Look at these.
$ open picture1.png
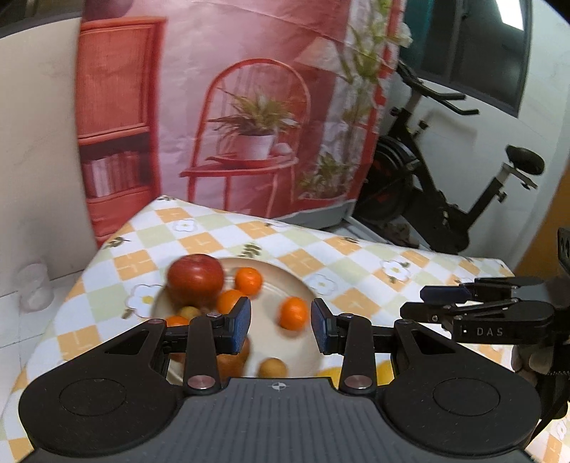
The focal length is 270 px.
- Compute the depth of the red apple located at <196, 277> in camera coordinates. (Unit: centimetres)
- The camera is 26.8 centimetres from the red apple located at <196, 277>.
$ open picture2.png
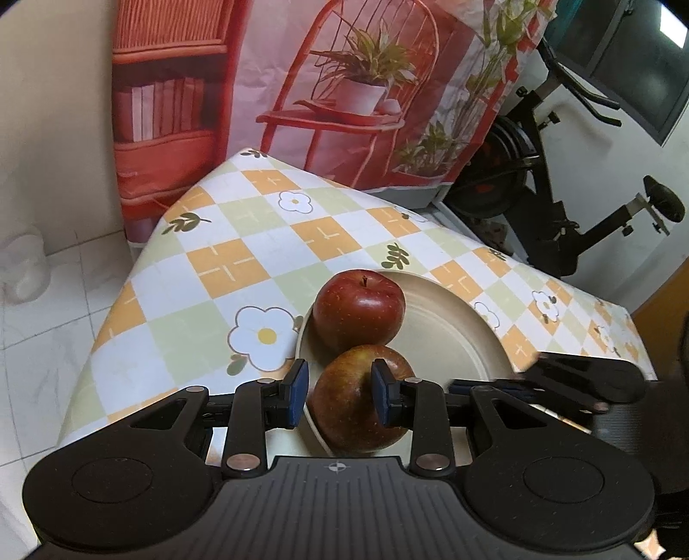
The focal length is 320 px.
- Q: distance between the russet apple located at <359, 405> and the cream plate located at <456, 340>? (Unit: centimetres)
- Just about 17.1 centimetres.
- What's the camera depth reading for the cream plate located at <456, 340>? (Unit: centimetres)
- Its depth is about 28.3 centimetres.
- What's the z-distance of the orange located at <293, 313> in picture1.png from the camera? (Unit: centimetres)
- Approximately 28.2 centimetres.
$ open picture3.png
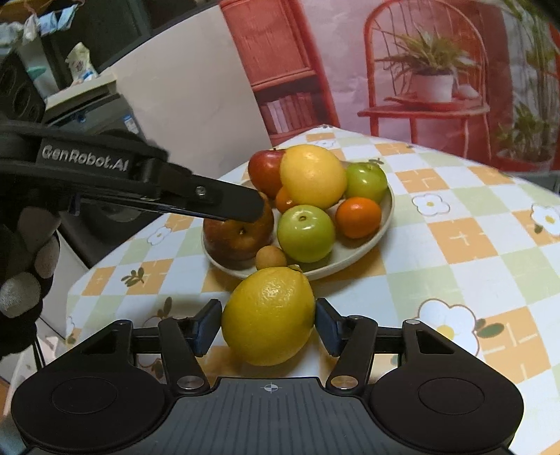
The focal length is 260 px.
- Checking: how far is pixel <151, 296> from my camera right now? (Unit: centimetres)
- Looks like 25.5 centimetres.
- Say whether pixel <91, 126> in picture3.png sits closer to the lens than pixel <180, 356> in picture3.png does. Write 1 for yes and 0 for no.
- 0
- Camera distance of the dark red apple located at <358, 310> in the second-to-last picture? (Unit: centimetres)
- Around 19.9 centimetres.
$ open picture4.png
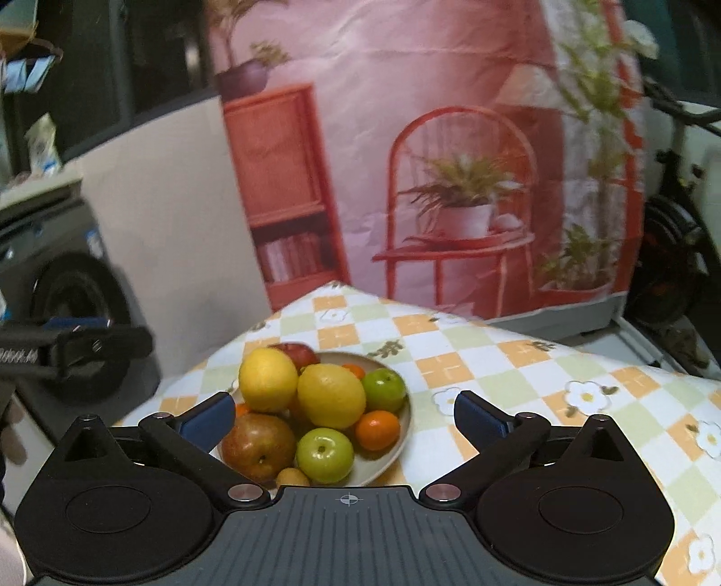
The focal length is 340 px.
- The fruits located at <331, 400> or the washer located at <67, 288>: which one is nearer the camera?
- That would be the fruits.
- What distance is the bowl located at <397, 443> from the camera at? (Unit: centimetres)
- About 27.6 centimetres from the camera.
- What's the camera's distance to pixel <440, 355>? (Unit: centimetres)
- Looks like 39.8 centimetres.
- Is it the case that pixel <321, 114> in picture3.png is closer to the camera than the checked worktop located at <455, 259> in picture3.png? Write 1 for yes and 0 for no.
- 0
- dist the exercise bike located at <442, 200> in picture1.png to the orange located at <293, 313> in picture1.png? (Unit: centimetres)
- I'd say 105.7 centimetres.
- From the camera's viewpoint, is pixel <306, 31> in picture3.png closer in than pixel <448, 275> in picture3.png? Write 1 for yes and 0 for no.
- 0
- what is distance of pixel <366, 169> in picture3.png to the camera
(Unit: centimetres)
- Roughly 22.3 centimetres.
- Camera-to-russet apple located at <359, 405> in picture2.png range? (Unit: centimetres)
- 14.5 centimetres, roughly.
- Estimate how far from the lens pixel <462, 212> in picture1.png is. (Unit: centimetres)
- Around 102.3 centimetres.
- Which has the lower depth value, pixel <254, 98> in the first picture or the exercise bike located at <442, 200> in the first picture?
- Pixel <254, 98> in the first picture is closest.
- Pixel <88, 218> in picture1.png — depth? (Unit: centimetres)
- It's 81.8 centimetres away.
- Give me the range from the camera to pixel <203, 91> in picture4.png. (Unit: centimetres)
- I'd say 87.1 centimetres.
